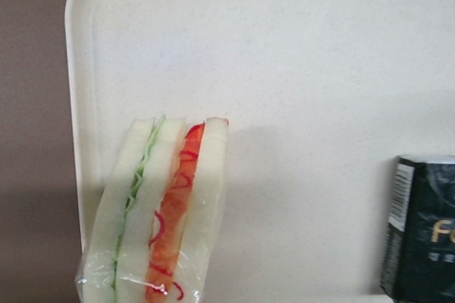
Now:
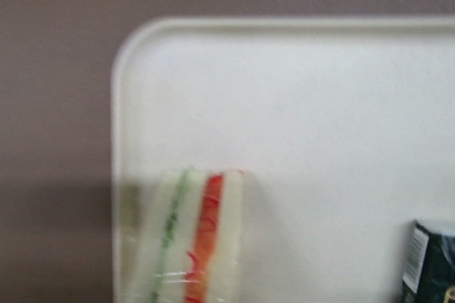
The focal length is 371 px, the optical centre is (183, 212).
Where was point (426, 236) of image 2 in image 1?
[411, 168]
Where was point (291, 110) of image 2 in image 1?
[259, 42]
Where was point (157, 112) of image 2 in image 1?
[115, 55]
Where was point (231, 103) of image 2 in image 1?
[194, 39]
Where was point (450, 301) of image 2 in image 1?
[439, 235]
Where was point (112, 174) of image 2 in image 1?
[70, 128]
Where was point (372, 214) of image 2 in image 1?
[352, 153]
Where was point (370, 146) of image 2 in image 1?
[346, 77]
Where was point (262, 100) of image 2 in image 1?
[228, 33]
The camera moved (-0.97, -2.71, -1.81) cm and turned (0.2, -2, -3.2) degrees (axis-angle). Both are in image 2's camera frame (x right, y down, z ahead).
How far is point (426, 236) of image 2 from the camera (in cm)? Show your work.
Same point in image 1: (411, 168)
Lens distortion: small
Corrected for the turn = (411, 168) rotated by (-0.2, 2, 3.2) degrees = (431, 182)
Disparity in y = 182 - 236 = -54 px
Pixels from centre = 182 - 212 = -30 px
Depth = (focal length * move down - pixels from centre * move ahead) / disparity = (371 * (-2.71) - (-30) * (-1.81)) / (-54) = (-1005.41 - 54.3) / (-54) = -1059.71 / (-54) = 19.6 cm
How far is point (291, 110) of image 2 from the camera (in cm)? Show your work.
Same point in image 1: (259, 42)
Lens distortion: small
Corrected for the turn = (259, 42) rotated by (-0.2, 2, 3.2) degrees = (282, 47)
Disparity in y = 47 - 110 = -63 px
Pixels from centre = 47 - 212 = -165 px
Depth = (focal length * move down - pixels from centre * move ahead) / disparity = (371 * (-2.71) - (-165) * (-1.81)) / (-63) = (-1005.41 - 298.65) / (-63) = -1304.06 / (-63) = 20.7 cm
